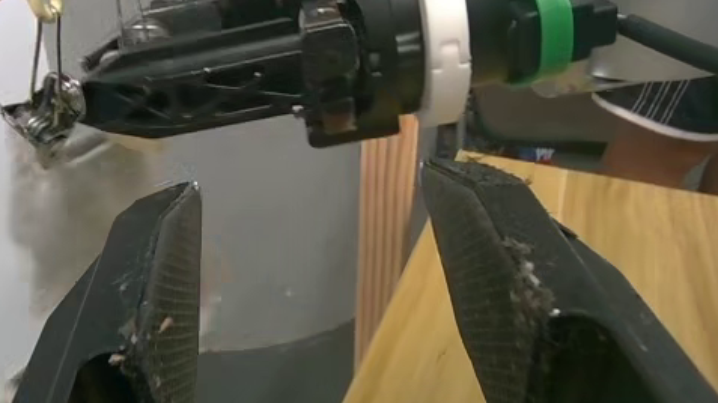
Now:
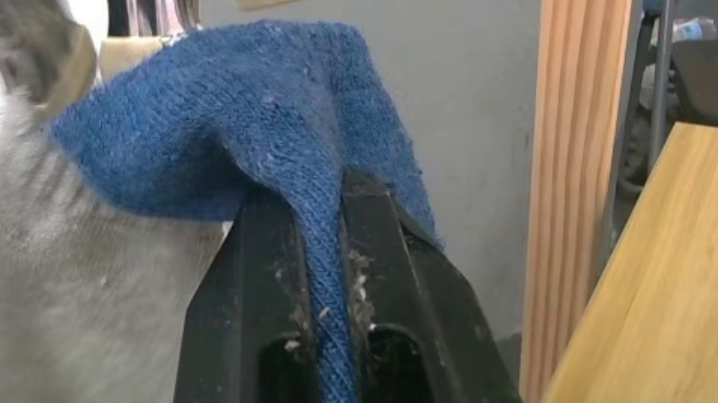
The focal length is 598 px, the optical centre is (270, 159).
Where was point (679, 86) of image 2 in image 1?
[474, 104]
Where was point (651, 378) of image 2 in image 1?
[433, 334]
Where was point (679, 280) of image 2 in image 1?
hidden
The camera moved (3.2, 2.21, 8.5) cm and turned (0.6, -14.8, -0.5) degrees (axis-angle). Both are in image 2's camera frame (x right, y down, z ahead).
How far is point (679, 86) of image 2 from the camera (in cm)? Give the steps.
Same point in image 1: (474, 104)
Lens distortion: small
With the camera's turn undone = (474, 104) rotated by (-0.6, 14.8, 0.5) degrees = (668, 106)
Parallax in y = 106 - 86 = 20 px
Pixels from centre = 106 - 159 = -53 px
Depth = (focal length × move down - pixels from centre × move ahead) / parallax = (598 × 2.21 - (-53) × 8.5) / 20 = (1321.58 - (-450.5)) / 20 = 1772.08 / 20 = 88.6 cm
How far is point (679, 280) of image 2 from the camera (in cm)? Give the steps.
Same point in image 1: hidden, so can't triangulate
Depth ≈ 29.6 cm
